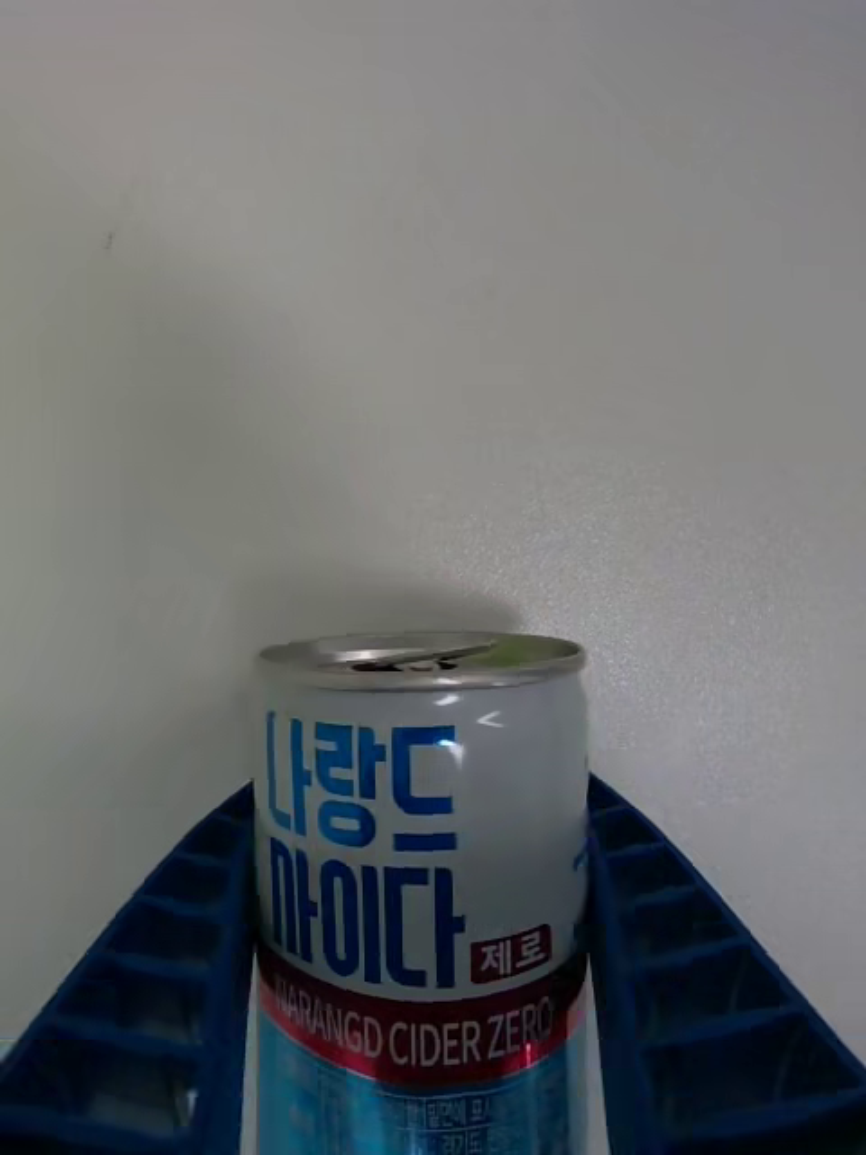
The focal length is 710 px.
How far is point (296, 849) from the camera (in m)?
0.094
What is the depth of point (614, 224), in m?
0.133
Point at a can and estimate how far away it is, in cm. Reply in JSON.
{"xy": [423, 852], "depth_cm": 8.8}
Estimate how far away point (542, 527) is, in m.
0.133
